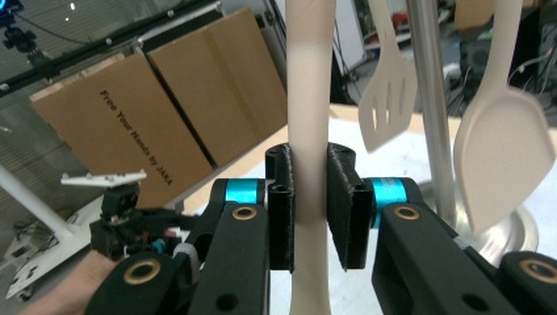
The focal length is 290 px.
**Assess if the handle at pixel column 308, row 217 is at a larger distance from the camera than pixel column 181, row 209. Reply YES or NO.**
NO.

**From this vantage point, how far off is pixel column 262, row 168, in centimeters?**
57.4 centimeters.

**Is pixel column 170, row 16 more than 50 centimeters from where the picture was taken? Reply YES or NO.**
YES.

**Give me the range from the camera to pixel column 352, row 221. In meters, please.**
0.077 meters.

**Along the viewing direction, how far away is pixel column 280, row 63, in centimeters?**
223.1 centimeters.

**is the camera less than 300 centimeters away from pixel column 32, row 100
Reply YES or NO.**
YES.

